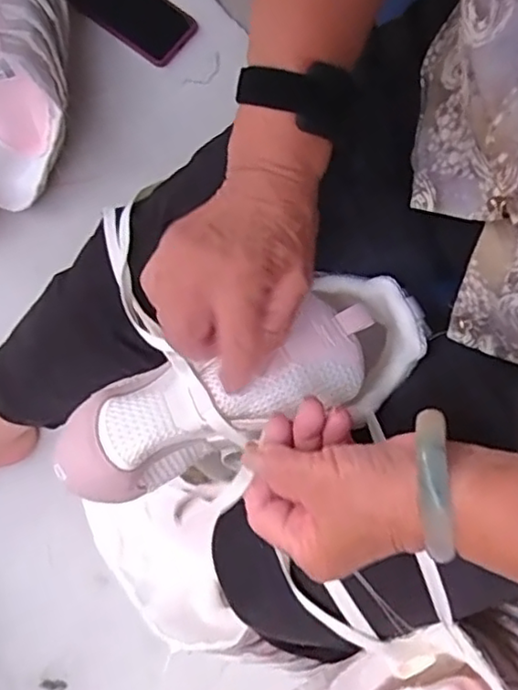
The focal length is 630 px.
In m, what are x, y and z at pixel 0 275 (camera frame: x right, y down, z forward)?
(-0.308, -0.086, 0.751)

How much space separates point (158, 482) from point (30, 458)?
386 mm

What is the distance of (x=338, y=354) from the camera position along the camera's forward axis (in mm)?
390

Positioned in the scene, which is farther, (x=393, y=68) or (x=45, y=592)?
(x=45, y=592)

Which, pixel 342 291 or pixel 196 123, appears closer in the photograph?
pixel 342 291

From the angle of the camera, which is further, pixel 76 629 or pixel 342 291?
pixel 76 629

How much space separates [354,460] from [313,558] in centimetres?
5.1

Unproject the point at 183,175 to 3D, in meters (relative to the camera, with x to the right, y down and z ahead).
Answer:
(-0.054, -0.123, 0.439)

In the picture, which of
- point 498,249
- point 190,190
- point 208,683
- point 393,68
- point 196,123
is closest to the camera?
point 498,249

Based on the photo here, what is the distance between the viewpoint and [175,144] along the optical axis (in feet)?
2.643

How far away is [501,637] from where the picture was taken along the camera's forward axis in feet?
1.470

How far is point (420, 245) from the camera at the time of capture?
17.05 inches

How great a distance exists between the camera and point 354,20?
0.992ft

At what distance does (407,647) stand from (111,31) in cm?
74.3

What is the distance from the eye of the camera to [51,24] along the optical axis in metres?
0.681

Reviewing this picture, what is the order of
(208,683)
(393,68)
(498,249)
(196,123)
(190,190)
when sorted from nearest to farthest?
(498,249) < (393,68) < (190,190) < (208,683) < (196,123)

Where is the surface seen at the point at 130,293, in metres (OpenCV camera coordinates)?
(-0.082, -0.034, 0.405)

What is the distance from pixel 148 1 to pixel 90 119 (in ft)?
0.616

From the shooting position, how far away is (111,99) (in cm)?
76.2

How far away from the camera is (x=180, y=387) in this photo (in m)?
0.380

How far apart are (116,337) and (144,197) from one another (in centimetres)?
10.7

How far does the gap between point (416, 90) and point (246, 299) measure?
0.596 feet

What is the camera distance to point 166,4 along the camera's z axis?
78.7cm
